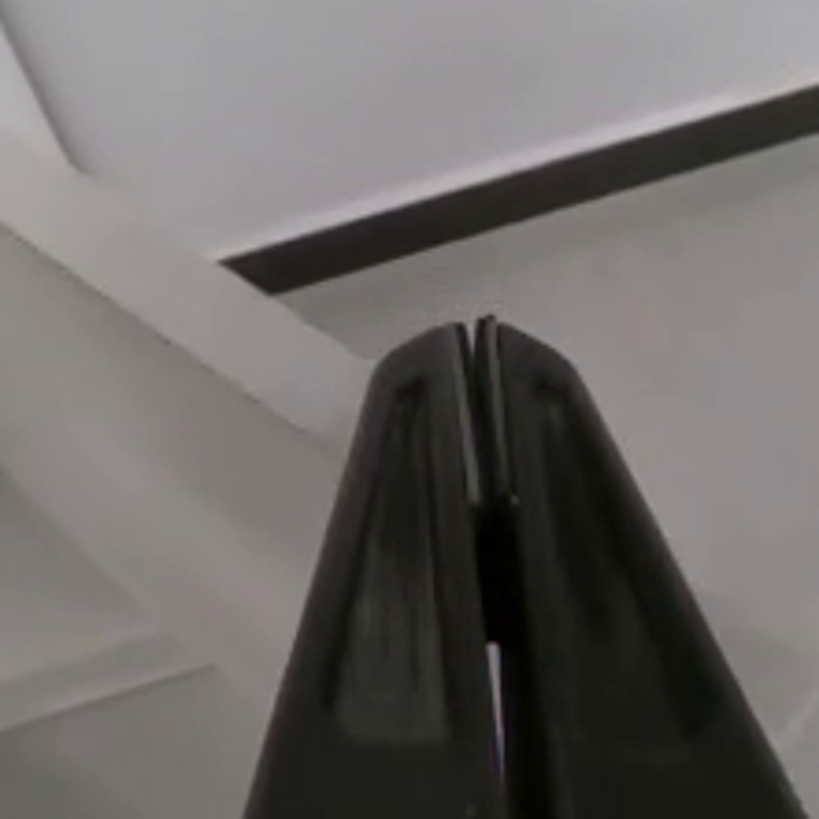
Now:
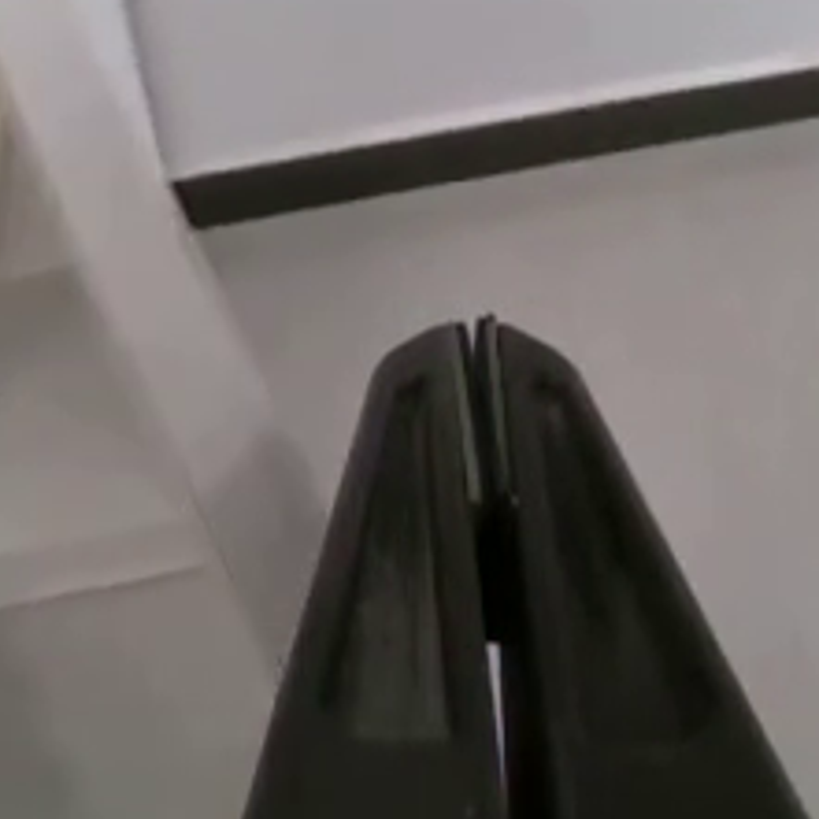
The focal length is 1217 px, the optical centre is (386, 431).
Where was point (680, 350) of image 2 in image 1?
[663, 396]
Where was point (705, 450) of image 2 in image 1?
[699, 496]
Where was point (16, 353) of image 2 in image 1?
out of view
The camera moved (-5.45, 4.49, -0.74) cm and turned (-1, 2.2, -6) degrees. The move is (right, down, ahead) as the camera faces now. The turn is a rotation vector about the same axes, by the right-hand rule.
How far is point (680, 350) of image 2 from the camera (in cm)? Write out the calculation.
In image 1: (663, 396)
Lens distortion: small
With the camera's turn undone = (663, 396) rotated by (1, -2.2, 6) degrees = (618, 402)
Parallax in x = 618 − 680 = -62 px
Pixels from centre = 618 − 386 = 232 px
Depth = (focal length × move right − pixels from centre × move ahead) ÷ parallax = (1217 × (-5.45) − 232 × (-0.74)) ÷ (-62) = (-6632.65 − (-171.68)) ÷ (-62) = -6460.97 ÷ (-62) = 104.2 cm
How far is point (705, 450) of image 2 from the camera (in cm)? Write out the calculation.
In image 1: (699, 496)
Lens distortion: small
With the camera's turn undone = (699, 496) rotated by (1, -2.2, 6) degrees = (642, 504)
Parallax in x = 642 − 705 = -63 px
Pixels from centre = 642 − 386 = 256 px
Depth = (focal length × move right − pixels from centre × move ahead) ÷ parallax = (1217 × (-5.45) − 256 × (-0.74)) ÷ (-63) = (-6632.65 − (-189.44)) ÷ (-63) = -6443.21 ÷ (-63) = 102.3 cm
